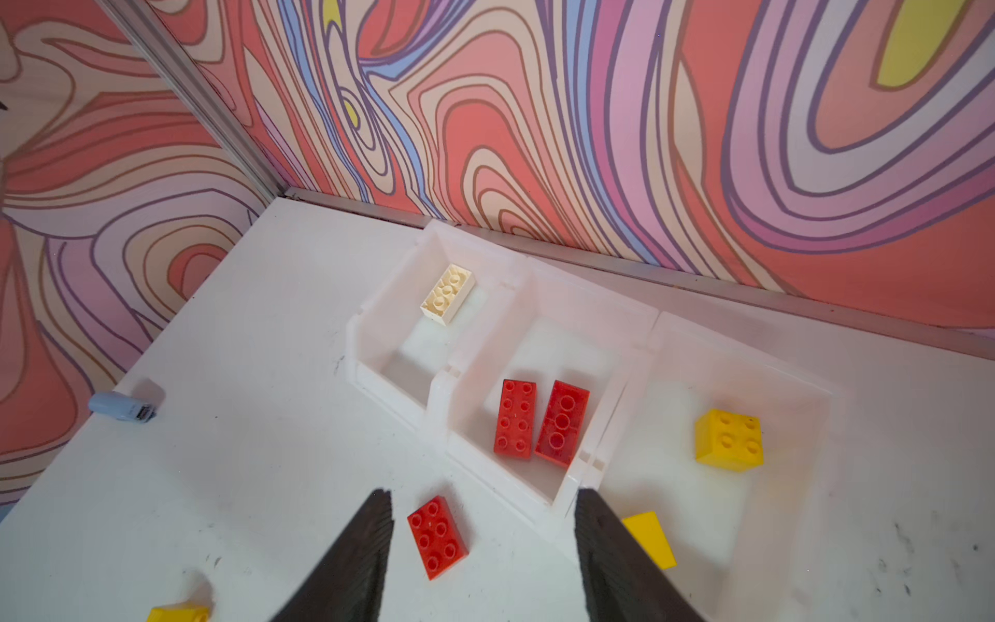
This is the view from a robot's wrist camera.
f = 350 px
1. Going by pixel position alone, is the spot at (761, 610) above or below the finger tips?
below
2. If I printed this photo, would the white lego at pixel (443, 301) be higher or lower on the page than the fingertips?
higher
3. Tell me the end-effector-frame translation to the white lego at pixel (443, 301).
left: 0.046 meters / down: 0.084 meters / forward: 0.304 meters
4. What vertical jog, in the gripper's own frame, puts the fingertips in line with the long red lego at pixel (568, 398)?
down: 0.120 meters
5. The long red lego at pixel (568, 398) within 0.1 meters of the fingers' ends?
no
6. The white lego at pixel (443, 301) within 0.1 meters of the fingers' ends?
no
